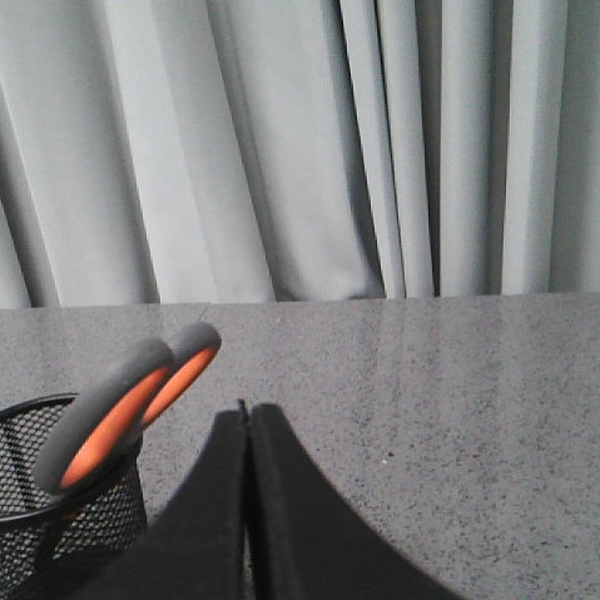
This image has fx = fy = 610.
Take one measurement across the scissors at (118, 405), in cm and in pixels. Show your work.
Physical size ≈ 7.6 cm
Edges: (42, 487), (199, 321)
Size in the image = sqrt((199 - 42)^2 + (487 - 321)^2) = 228 px
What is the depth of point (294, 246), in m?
0.672
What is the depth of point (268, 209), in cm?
66.1
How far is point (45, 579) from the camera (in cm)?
24.1
